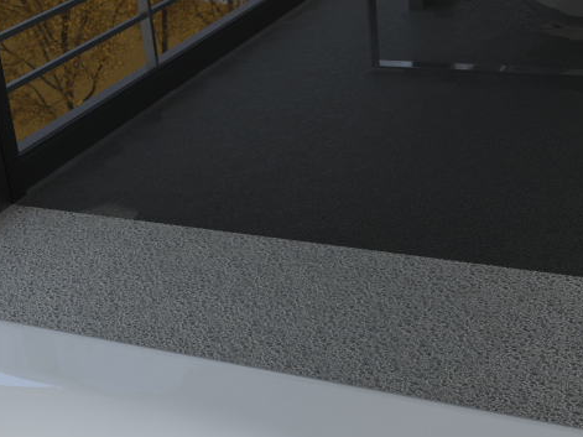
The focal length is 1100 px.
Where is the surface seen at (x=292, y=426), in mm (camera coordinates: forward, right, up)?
(1081, 1, -200)

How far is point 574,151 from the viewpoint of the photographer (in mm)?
2178

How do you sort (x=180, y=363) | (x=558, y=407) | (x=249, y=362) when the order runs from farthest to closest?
(x=249, y=362) > (x=558, y=407) > (x=180, y=363)

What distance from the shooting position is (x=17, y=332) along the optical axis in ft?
4.21

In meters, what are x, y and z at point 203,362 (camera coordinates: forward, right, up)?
(1.19, -0.10, -0.15)

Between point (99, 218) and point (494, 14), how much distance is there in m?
1.15

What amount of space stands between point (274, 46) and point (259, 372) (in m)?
1.29

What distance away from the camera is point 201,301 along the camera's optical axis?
7.66 feet

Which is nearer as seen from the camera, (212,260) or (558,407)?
(558,407)

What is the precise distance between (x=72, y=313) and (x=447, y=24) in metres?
0.99

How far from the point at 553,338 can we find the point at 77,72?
49.5 inches

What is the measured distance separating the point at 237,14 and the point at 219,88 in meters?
0.19

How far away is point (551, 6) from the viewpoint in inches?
81.5

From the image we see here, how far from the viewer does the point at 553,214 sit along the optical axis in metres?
2.26

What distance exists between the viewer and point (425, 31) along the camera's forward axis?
2.19m

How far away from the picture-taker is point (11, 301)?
2.40m

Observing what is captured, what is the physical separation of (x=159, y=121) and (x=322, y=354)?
2.48ft

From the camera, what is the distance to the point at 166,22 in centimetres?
243

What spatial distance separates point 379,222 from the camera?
2435 millimetres

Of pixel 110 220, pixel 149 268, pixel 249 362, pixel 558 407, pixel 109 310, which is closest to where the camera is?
pixel 558 407

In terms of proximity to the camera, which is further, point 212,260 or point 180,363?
point 212,260

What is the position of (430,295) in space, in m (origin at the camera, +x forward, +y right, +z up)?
(2.28, 0.28, -0.16)
